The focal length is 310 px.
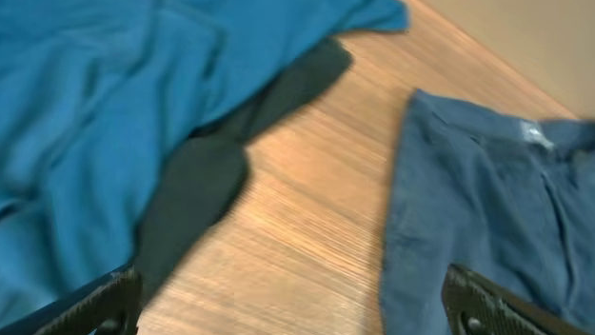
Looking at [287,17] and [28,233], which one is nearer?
[28,233]

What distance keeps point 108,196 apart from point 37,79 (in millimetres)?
94

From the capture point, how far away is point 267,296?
0.26 m

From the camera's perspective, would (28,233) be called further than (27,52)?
No

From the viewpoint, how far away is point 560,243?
1.247 feet

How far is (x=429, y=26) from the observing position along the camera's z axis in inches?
16.62

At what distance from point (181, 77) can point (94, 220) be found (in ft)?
0.41

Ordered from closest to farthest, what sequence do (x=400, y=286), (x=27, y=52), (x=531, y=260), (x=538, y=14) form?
(x=27, y=52) < (x=400, y=286) < (x=531, y=260) < (x=538, y=14)

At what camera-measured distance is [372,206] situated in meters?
0.32

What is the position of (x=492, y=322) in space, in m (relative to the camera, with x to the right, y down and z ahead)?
(0.046, 0.037, 0.072)

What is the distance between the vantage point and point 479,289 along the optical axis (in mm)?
77

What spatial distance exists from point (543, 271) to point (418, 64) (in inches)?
11.01

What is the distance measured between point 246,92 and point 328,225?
14.4cm

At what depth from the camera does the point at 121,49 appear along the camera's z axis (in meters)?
0.23

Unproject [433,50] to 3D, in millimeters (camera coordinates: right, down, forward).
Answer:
(182, -156, 412)

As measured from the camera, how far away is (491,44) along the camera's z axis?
0.44 m

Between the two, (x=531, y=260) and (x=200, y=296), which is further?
(x=531, y=260)

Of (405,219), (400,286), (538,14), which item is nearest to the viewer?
(400,286)

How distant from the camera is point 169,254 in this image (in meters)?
0.23

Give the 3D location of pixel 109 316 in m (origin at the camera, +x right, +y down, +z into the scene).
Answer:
(-0.048, 0.038, 0.078)

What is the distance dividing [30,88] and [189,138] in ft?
0.35

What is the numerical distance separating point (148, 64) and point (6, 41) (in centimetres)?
9.4

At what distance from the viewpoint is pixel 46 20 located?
0.741 feet
